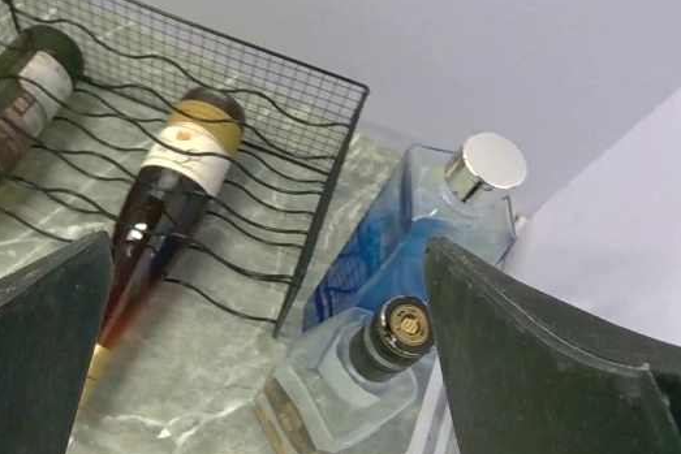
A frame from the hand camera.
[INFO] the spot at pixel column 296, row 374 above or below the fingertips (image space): below
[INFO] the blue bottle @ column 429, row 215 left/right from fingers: right: 8 centimetres
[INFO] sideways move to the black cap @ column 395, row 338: right: 5 centimetres
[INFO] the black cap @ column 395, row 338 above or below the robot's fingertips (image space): below
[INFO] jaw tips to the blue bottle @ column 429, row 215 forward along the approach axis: 9 centimetres
